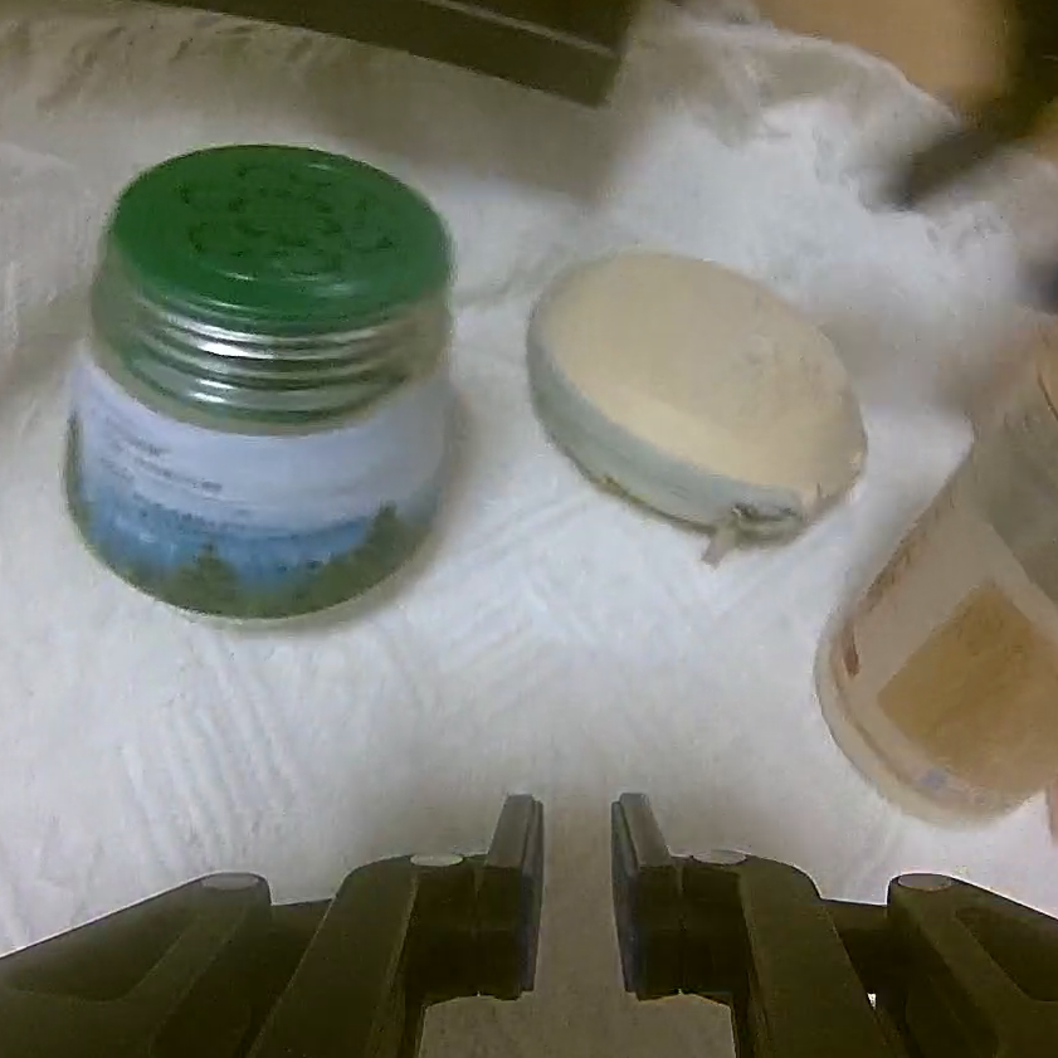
Q1. Measure the width of the round cream pouch at [696, 406] from the image. (in millimetres)
A1. 99mm

Q2. Do you think the round cream pouch at [696, 406] or the green-lidded jar at [263, 386] is closer to the camera?
A2. the green-lidded jar

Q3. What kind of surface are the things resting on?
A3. A white, wrinkled cloth.

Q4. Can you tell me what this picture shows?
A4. A robot gripper faces a jar with a green lid, a round cream zippered pouch and a translucent container with an orange-brown label, all on a white cloth.

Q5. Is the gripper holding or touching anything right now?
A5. No, it's empty.

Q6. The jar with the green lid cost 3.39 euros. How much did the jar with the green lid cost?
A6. 3.39 euros

